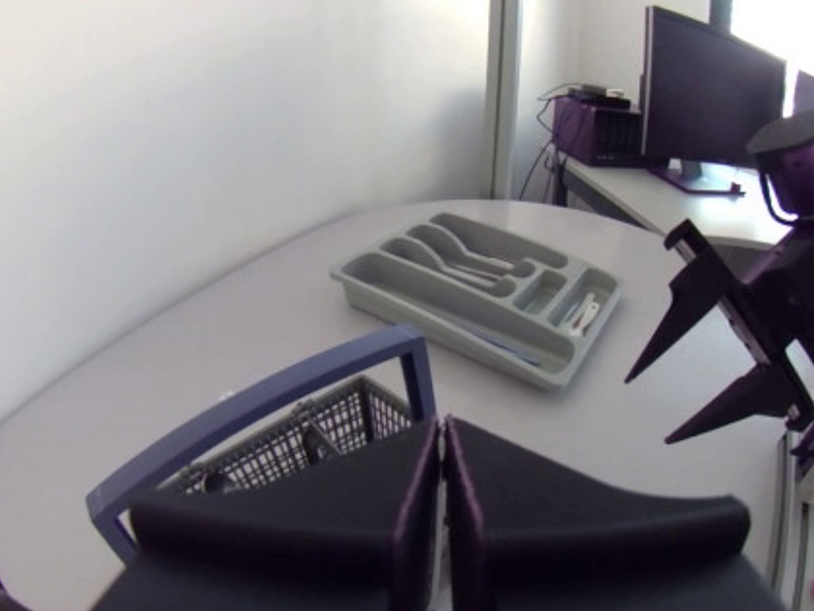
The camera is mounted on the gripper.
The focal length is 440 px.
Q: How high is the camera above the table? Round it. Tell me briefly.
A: It's 36 centimetres up.
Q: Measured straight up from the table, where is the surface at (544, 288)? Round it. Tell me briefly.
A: It's 2 centimetres up.
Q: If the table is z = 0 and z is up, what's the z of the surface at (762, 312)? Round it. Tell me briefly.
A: Its height is 24 centimetres.
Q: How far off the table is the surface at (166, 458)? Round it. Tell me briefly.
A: It's 21 centimetres up.
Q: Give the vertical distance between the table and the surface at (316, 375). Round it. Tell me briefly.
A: It's 21 centimetres up.
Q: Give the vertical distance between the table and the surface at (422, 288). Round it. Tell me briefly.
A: It's 3 centimetres up.
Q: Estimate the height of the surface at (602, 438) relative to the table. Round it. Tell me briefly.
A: Its height is 0 centimetres.
